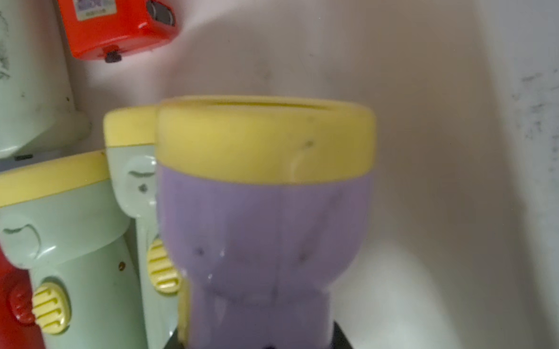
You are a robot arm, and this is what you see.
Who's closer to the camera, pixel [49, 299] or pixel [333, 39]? Pixel [49, 299].
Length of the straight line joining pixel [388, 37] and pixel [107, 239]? 11.7 centimetres.
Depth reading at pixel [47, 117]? 10.6 centimetres.
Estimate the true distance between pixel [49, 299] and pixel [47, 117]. 5.7 centimetres.
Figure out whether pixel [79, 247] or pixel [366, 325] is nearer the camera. Pixel [79, 247].
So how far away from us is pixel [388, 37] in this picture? 11.5 centimetres.
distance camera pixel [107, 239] 10.2 centimetres.
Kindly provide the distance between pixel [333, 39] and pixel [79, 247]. 11.1 centimetres.
